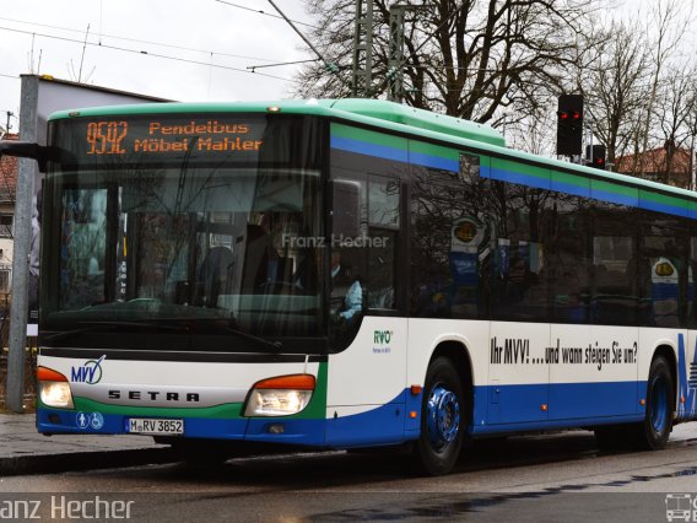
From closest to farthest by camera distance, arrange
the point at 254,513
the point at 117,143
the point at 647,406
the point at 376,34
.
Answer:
1. the point at 254,513
2. the point at 117,143
3. the point at 647,406
4. the point at 376,34

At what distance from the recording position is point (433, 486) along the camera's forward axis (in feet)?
42.6

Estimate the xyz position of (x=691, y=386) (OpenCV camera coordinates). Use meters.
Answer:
(4.23, 1.54, 19.70)

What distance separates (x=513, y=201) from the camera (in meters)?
15.4

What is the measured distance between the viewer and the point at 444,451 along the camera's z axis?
13993 millimetres

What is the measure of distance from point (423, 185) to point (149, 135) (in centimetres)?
255

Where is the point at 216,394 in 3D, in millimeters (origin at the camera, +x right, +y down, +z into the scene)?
(-1002, 1012, 12157)

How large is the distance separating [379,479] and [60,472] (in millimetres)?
2695

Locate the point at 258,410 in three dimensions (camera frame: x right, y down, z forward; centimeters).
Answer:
(-68, 113, 1212)

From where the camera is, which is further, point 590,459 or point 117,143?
point 590,459

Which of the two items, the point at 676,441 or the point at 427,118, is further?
the point at 676,441

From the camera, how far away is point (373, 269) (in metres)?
12.9

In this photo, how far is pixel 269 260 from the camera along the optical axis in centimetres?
1214

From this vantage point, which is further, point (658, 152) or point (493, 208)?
point (658, 152)

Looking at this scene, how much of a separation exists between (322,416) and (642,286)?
7068 millimetres

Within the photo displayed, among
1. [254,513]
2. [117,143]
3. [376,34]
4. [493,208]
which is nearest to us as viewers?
[254,513]

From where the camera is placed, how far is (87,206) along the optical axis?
502 inches

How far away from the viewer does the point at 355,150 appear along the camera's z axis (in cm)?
1280

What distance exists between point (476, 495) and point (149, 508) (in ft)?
9.11

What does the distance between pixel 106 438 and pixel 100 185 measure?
3464 millimetres

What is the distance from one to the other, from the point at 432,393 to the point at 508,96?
34.5m

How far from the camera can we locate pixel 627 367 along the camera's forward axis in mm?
17849

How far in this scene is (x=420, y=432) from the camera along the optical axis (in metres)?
13.6
